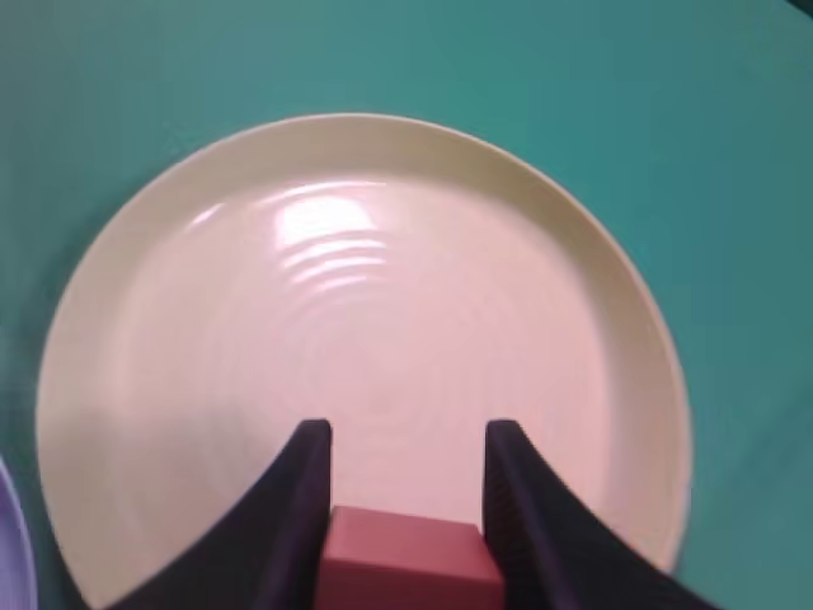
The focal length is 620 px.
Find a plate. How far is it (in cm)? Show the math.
Pixel: (151, 292)
Edge pixels: (40, 373), (666, 330)
Apparent size = √((666 − 40)² + (373 − 330)²) = 627 px
True size ≈ 19.7 cm
Depth = focal length × true size ÷ apparent size = 620 × 19.7 ÷ 627 = 19.5 cm
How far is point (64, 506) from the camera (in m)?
0.167
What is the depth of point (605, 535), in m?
0.080
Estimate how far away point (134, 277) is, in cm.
21.1
